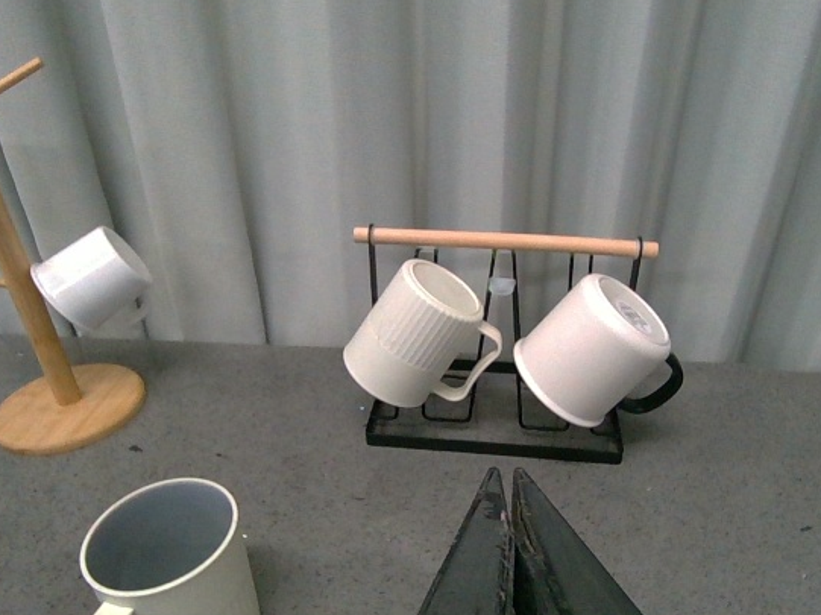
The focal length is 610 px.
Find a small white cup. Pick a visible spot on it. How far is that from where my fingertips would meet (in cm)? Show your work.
Where the fingertips would meet: at (488, 483), depth ≈ 10.0 cm
Small white cup: at (97, 278), depth ≈ 50.6 cm
Ahead = object depth − fingertip depth = 50.6 − 10.0 = 40.6 cm
Right of the fingertips ≈ -29.7 cm
Down from the fingertips ≈ -8.1 cm
Distance = √(ahead² + right² + down²) = √(40.6² + (-29.7)² + (-8.1)²) = 51.0 cm
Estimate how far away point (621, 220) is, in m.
0.597
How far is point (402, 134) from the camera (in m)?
0.573
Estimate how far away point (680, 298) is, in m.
0.656
